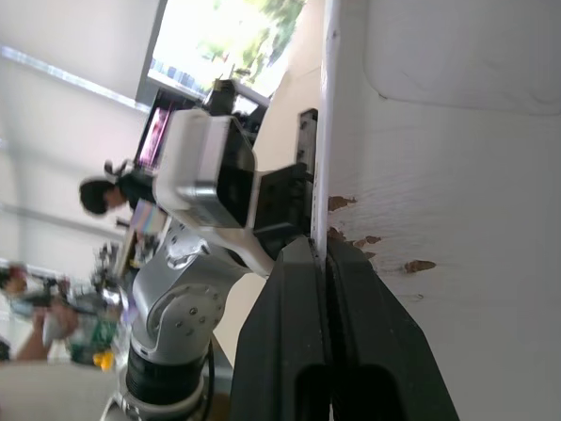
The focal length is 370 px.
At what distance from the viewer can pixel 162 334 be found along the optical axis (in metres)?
0.248

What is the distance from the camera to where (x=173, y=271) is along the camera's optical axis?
241mm

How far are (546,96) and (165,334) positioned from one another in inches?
9.67

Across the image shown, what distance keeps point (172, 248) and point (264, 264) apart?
0.262ft

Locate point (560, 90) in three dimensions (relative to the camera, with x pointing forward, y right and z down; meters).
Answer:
(0.143, 0.109, -0.047)

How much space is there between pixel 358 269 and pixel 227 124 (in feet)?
0.325

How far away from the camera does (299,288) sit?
70mm

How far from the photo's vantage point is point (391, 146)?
121 millimetres

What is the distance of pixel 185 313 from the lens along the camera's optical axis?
24.7 centimetres

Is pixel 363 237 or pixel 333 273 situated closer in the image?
pixel 333 273

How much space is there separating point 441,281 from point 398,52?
0.261 ft

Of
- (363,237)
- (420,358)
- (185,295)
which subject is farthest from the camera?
(185,295)

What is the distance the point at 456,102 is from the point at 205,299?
0.633ft

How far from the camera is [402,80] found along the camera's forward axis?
0.127m

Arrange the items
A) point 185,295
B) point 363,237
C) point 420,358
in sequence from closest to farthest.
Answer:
point 420,358 < point 363,237 < point 185,295

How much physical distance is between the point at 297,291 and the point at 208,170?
0.293 ft

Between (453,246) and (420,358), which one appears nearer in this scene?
(420,358)

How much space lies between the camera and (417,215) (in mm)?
119

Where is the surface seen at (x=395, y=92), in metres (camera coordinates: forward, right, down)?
(0.126, 0.039, -0.040)

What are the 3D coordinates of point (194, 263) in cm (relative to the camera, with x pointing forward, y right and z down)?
(23.5, -5.4, 3.3)

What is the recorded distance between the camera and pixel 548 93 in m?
0.142

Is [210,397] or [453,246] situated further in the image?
[210,397]

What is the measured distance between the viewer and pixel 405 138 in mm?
123
